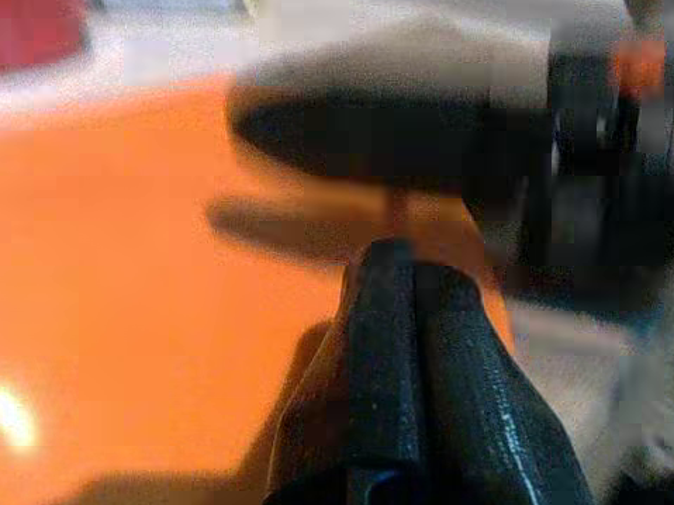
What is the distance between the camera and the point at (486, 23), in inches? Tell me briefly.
The z-distance from the camera to the point at (486, 23) is 14.6 in.
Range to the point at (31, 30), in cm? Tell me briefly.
From where the picture was taken, the point at (31, 30) is about 29.9 cm away.
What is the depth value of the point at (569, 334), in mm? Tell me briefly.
The z-distance from the camera to the point at (569, 334) is 146 mm.
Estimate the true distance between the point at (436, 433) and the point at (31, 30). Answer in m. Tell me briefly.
The distance separating the point at (436, 433) and the point at (31, 30) is roughly 0.325 m.
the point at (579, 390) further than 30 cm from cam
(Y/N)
N
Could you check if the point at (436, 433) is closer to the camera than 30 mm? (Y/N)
N
